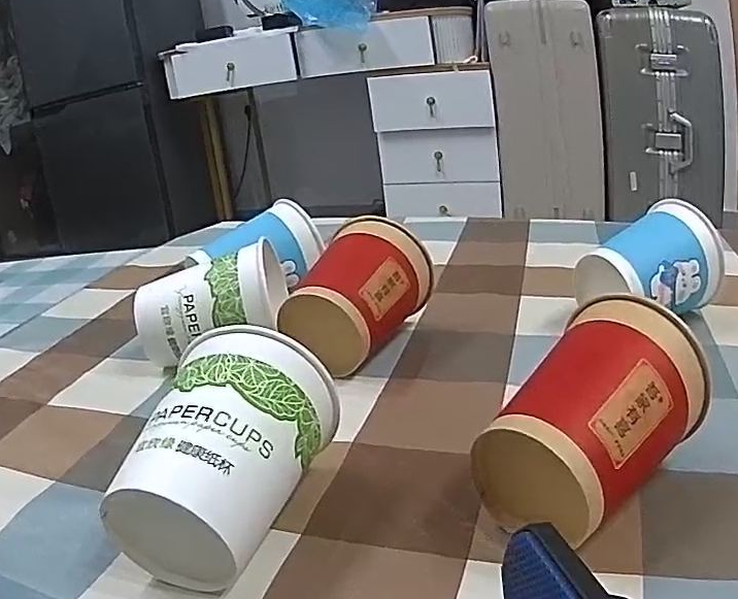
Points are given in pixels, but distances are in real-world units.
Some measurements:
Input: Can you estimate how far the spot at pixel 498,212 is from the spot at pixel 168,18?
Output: 4.6 ft
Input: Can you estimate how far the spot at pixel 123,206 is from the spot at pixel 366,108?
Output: 3.2 ft
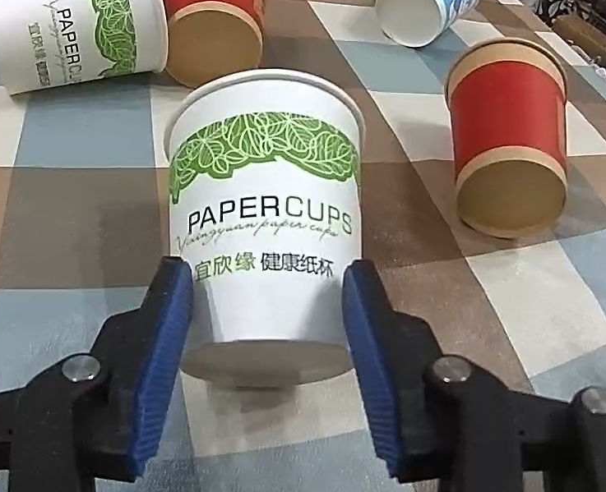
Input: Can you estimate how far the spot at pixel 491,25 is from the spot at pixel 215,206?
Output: 1.4 ft
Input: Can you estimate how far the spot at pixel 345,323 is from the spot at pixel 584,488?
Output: 0.2 ft
